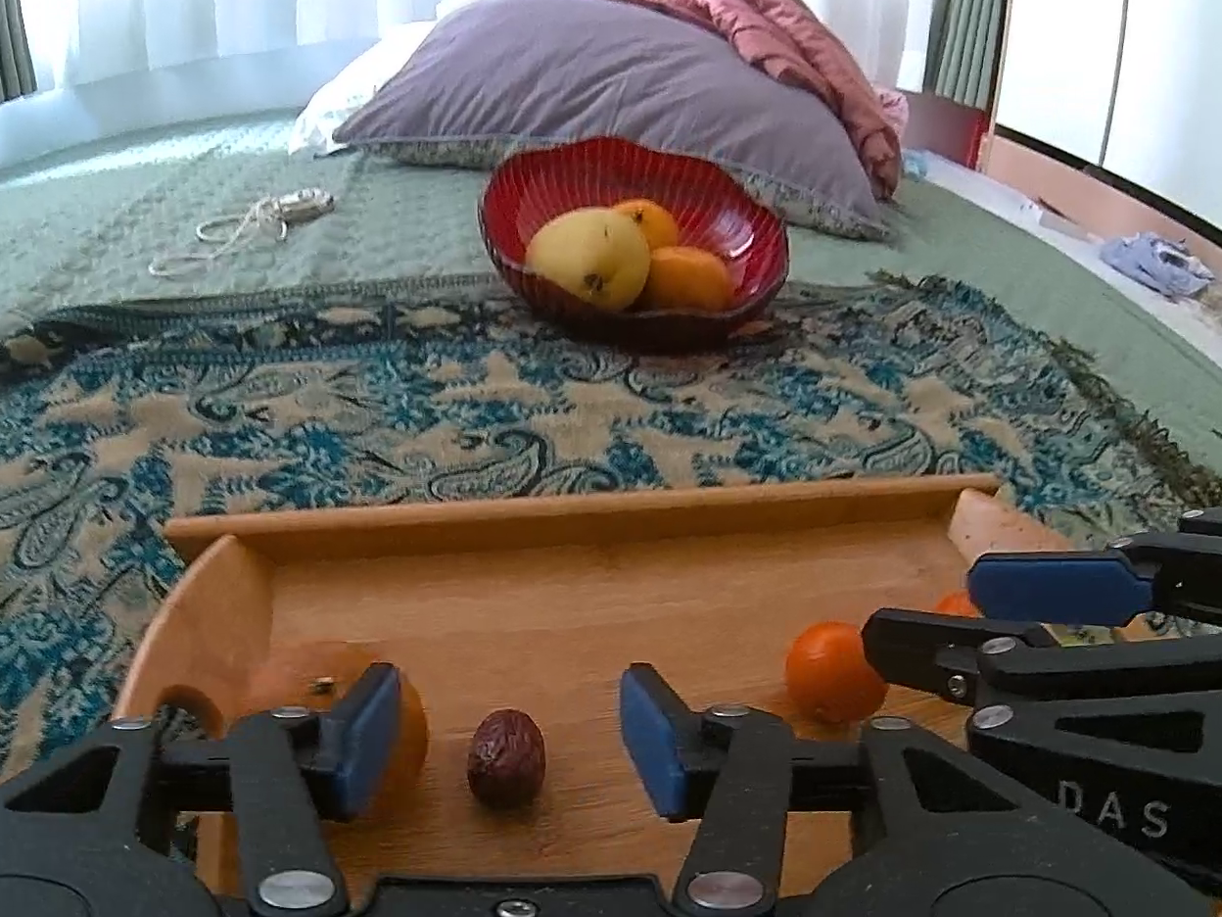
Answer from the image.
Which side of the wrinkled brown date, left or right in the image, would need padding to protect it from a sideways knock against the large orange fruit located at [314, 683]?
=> Left.
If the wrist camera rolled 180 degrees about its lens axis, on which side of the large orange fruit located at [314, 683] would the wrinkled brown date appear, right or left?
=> Left.
